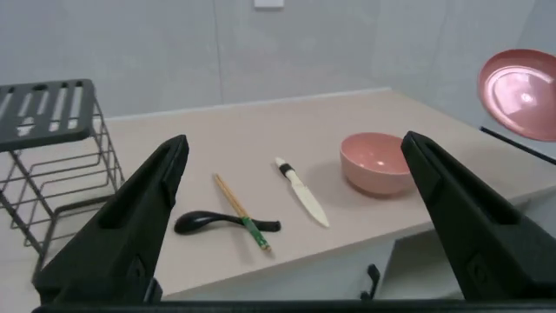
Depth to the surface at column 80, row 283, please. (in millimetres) 62 mm
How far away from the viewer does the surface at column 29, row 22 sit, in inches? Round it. 25 in
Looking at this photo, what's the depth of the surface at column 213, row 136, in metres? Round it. 0.71 m
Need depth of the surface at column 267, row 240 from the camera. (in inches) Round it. 17 in
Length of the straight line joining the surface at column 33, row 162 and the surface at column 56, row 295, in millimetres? 707 mm
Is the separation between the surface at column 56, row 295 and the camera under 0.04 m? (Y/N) N
